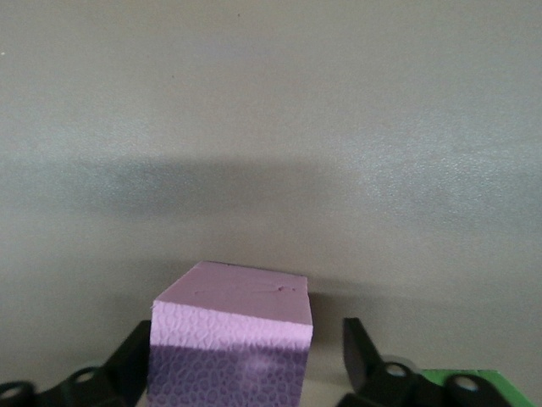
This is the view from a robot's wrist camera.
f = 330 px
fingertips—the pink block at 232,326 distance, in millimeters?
about 47 mm
